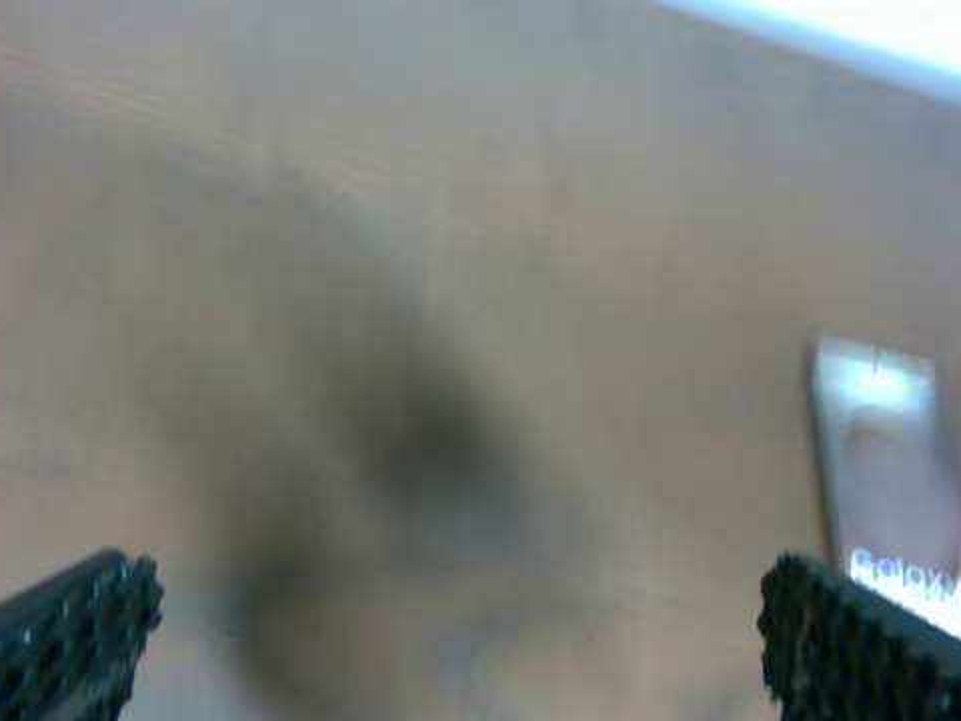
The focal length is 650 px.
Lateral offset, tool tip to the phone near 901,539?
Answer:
Maybe 22.4 cm right.
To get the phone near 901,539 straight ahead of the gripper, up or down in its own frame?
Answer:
It's down in the gripper's frame.
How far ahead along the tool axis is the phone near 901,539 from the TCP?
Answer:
Around 18.3 cm to go.
